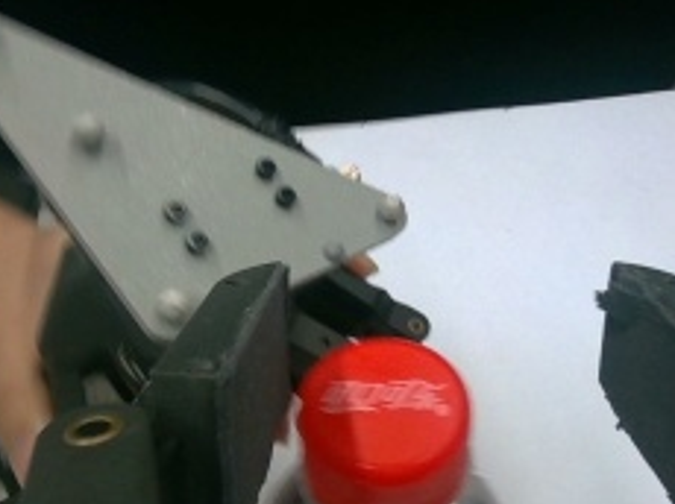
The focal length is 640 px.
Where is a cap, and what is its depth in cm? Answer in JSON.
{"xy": [382, 429], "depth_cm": 11.7}
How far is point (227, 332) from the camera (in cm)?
7.9
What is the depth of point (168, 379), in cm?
7.0
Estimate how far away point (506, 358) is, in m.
0.358
